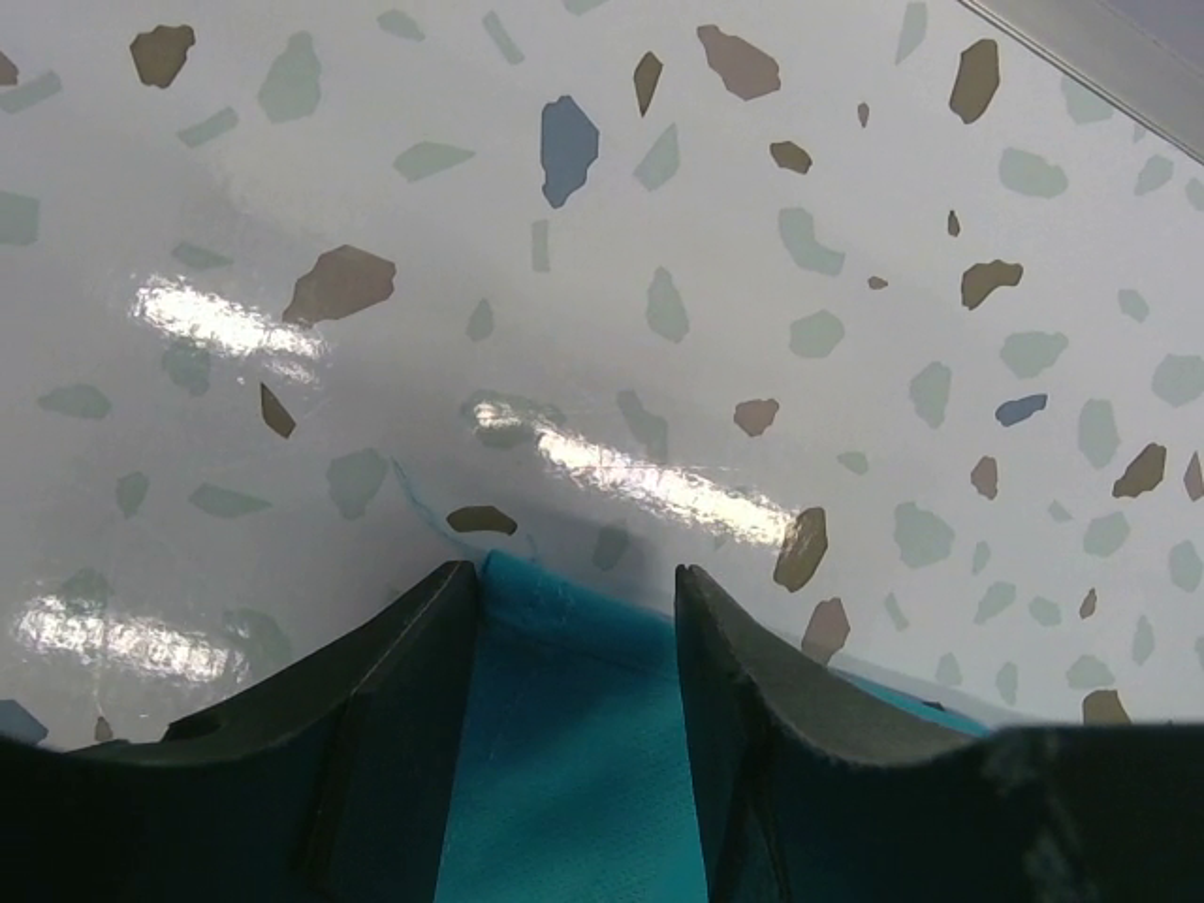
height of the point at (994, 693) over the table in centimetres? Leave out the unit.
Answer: 0.0
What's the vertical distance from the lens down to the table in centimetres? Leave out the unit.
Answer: 15.2
